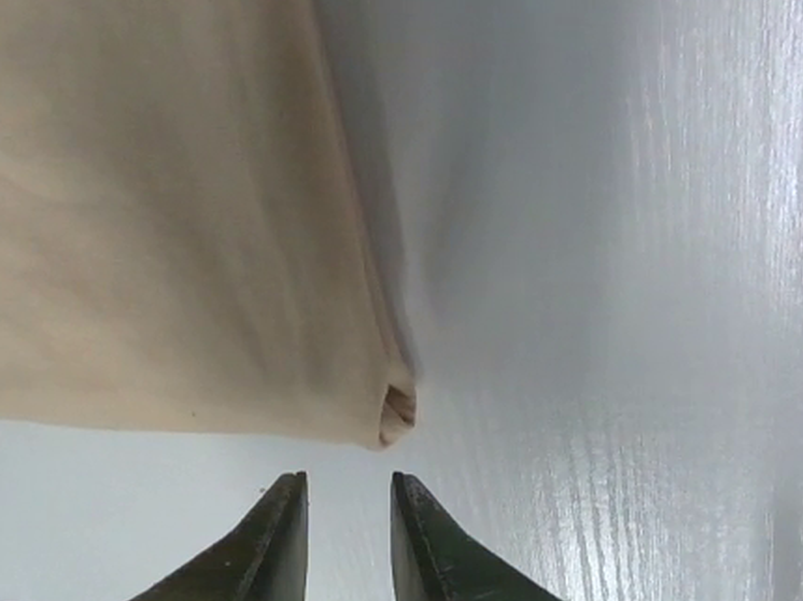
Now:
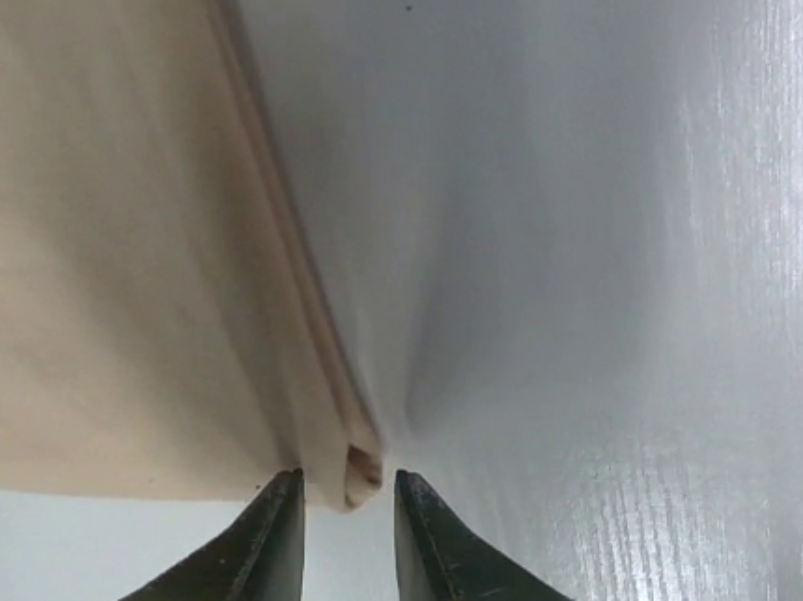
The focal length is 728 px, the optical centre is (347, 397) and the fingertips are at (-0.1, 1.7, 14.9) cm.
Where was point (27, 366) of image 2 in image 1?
[81, 300]
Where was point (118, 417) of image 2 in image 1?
[169, 352]
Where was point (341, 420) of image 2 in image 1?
[386, 360]
